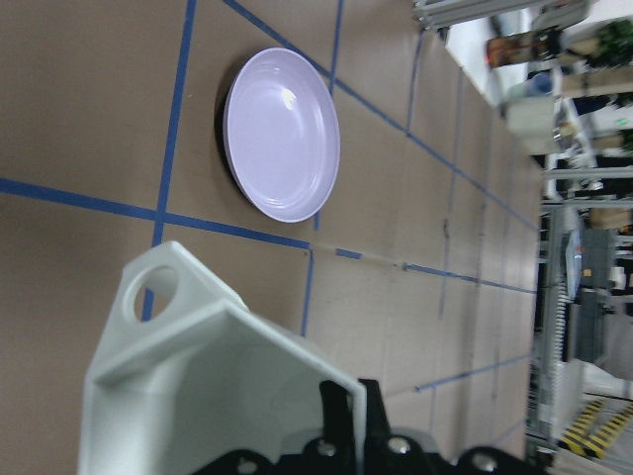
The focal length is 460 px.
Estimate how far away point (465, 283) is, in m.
1.25
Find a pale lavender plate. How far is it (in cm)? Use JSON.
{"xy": [282, 139], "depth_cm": 56.8}
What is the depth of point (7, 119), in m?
0.32
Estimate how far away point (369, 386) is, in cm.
15.3
